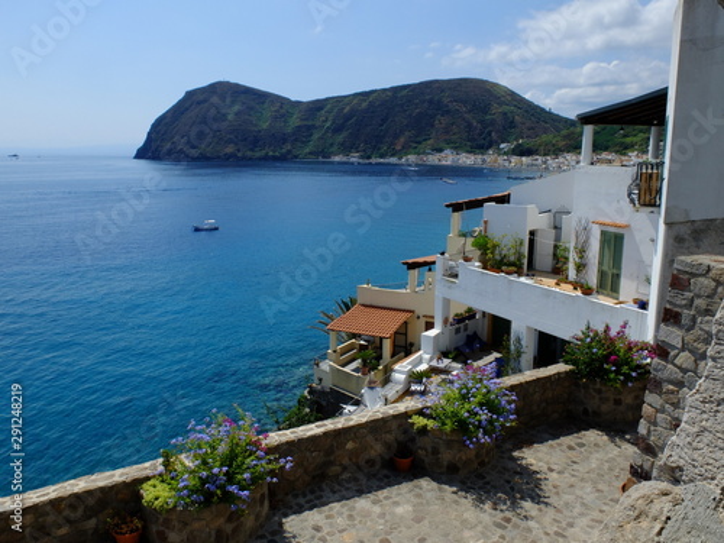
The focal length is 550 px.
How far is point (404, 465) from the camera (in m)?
7.684
